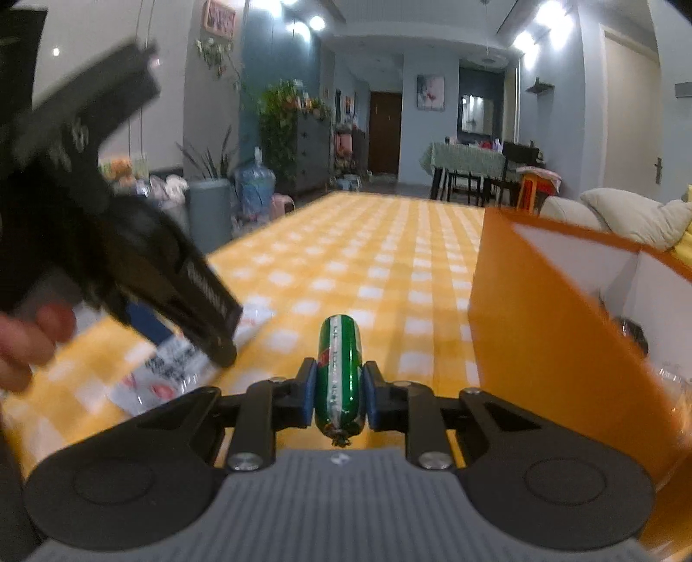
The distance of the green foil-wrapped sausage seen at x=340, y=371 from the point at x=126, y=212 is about 0.10 m.
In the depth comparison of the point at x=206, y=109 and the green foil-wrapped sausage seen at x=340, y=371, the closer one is the green foil-wrapped sausage seen at x=340, y=371.
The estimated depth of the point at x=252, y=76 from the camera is 2.35 m.
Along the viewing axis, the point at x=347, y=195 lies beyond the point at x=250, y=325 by 0.78 m.
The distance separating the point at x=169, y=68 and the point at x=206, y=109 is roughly 0.49 m.
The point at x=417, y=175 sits 4.81 m from the camera.
